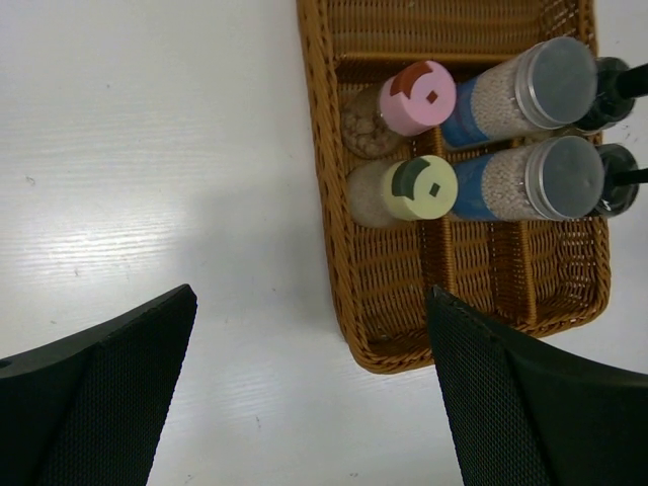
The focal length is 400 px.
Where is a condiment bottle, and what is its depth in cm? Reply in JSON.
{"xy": [395, 110], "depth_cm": 28.9}
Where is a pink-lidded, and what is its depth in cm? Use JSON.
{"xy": [417, 100], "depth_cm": 28.2}
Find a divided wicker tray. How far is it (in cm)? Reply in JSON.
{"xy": [541, 288], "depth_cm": 45.0}
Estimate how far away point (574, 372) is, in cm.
7.0
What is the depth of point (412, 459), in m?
0.428
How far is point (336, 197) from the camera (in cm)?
32.5
